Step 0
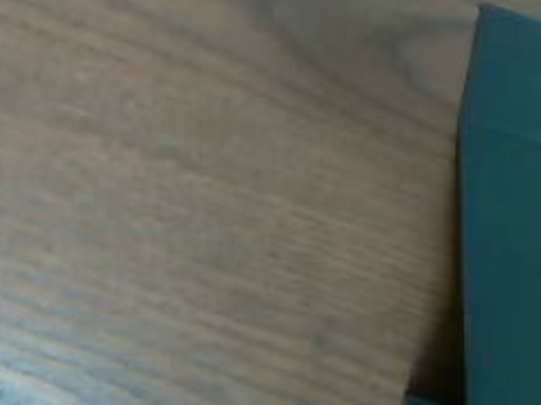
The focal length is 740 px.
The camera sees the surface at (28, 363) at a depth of 39 cm.
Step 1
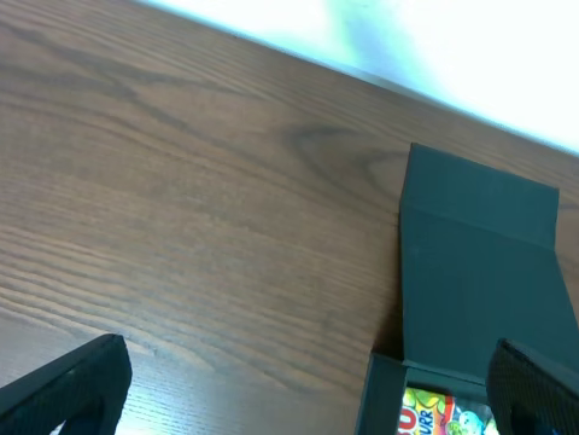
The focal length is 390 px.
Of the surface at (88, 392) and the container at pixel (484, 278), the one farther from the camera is the container at pixel (484, 278).
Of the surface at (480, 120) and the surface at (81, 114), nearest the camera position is the surface at (81, 114).
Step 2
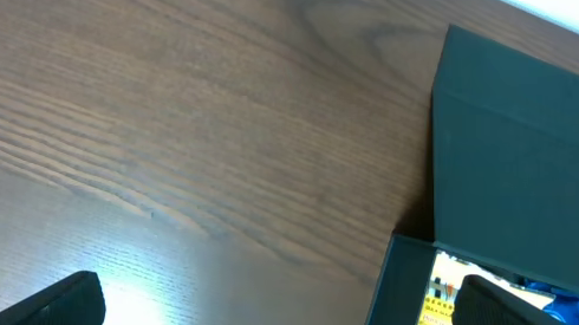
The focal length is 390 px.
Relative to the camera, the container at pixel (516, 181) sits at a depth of 40 cm.
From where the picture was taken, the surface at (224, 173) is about 38 cm away.
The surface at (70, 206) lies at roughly 35 cm from the camera.
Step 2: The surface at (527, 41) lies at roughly 45 cm from the camera.
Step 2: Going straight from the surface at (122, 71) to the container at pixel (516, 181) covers 41 cm.
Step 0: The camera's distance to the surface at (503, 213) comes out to 41 cm.
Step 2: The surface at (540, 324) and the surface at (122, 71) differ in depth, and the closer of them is the surface at (540, 324).
